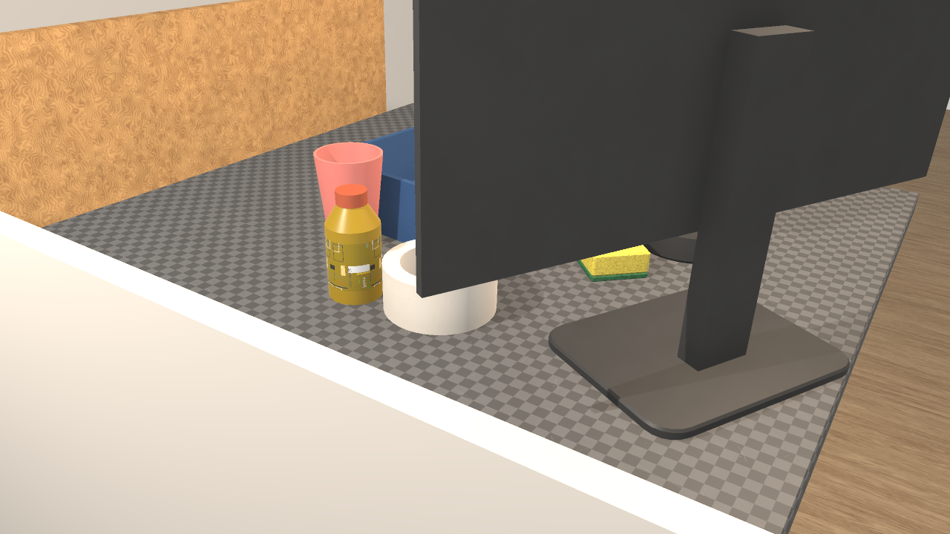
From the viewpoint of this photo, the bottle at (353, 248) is 28.4 in away.
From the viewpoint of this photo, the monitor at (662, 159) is 22.1 in away.
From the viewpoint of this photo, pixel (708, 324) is 24.6 in away.
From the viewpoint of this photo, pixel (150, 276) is 17.7 in away.
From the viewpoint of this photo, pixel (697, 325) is 24.9 in away.
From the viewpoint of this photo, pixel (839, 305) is 30.3 in away.
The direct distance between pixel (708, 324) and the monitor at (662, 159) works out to 5.8 in.
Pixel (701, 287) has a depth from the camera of 24.4 in.
